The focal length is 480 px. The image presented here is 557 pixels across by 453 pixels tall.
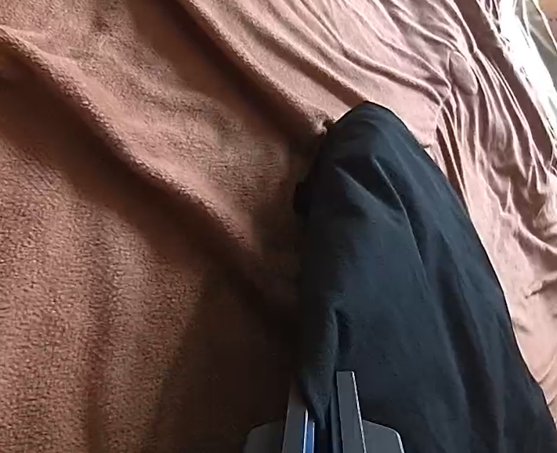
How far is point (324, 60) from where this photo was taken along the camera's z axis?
0.935 ft

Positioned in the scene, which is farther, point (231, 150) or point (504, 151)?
point (504, 151)

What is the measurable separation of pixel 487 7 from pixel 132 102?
738 mm

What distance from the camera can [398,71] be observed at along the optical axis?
377 millimetres

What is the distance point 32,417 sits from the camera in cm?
11.1

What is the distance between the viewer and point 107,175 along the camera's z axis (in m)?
0.147

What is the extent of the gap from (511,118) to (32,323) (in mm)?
598

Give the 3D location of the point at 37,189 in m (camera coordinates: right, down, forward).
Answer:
(-0.071, -0.012, 0.130)

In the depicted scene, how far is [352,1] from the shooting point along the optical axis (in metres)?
0.370

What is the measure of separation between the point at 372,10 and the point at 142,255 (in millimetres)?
348

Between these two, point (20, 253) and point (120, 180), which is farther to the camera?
point (120, 180)

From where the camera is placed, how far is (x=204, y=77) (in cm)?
19.9

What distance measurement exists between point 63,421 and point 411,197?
0.533ft

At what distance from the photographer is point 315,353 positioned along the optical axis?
0.381ft

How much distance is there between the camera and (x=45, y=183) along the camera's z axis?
132mm

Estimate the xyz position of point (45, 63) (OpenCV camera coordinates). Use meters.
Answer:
(-0.071, -0.050, 0.129)
